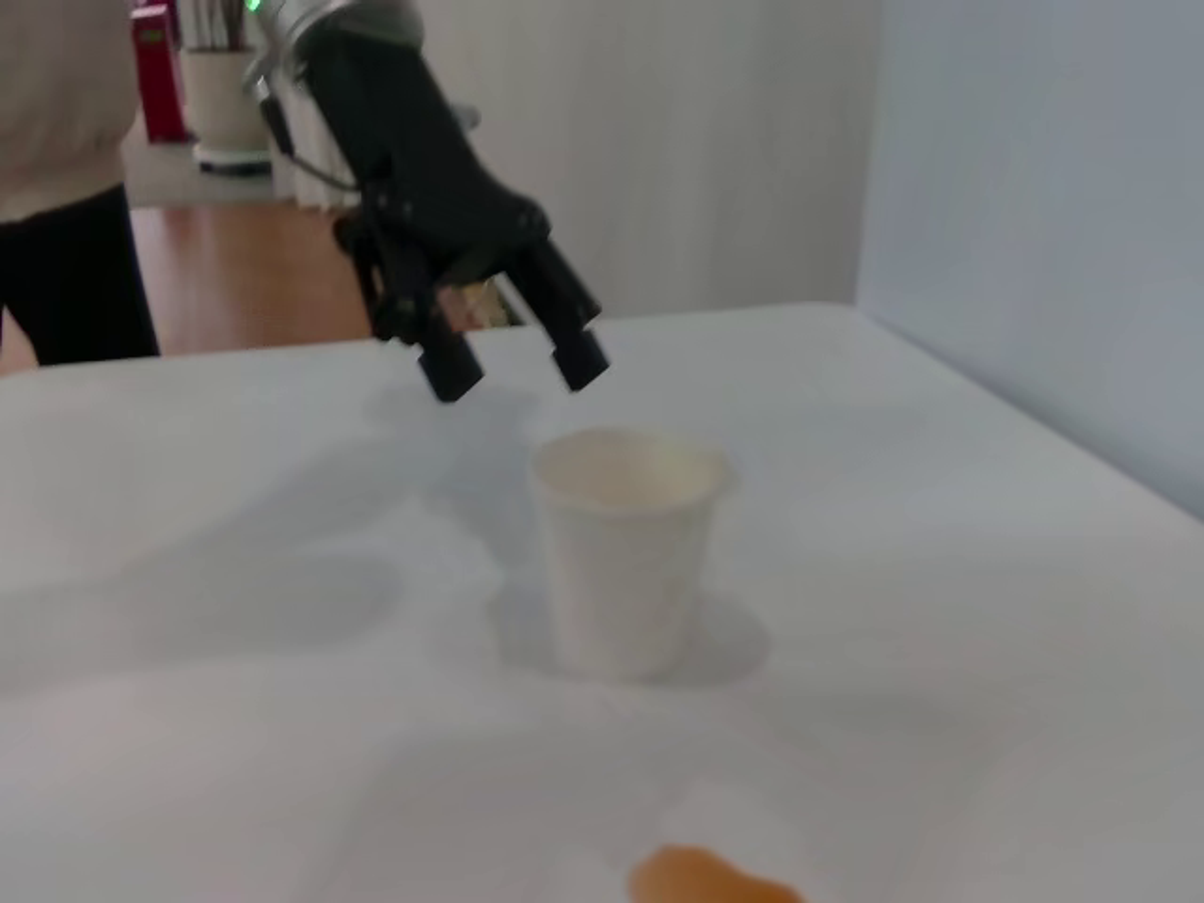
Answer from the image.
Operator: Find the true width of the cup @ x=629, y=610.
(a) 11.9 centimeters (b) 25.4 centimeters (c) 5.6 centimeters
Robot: (c) 5.6 centimeters
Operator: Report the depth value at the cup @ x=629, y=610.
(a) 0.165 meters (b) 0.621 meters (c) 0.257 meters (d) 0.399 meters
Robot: (d) 0.399 meters
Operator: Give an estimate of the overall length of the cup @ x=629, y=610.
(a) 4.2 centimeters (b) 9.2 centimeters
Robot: (b) 9.2 centimeters
